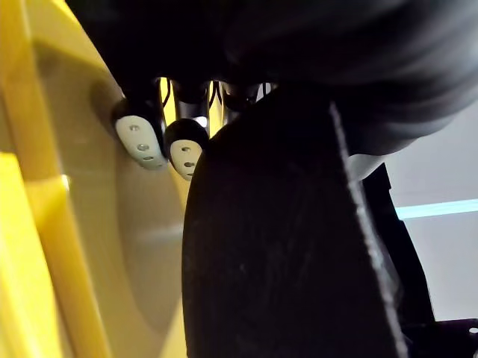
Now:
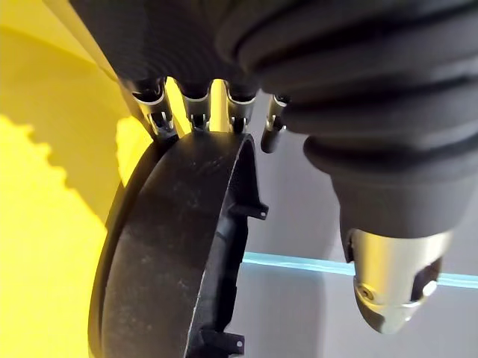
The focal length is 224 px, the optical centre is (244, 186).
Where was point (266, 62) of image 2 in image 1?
on the gripper
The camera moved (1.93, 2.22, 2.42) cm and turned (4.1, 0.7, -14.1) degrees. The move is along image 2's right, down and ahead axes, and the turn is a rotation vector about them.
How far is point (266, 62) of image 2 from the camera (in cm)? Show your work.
Same point in image 1: it moves with the camera, so can't triangulate
Depth by eye ≈ 5.7 cm
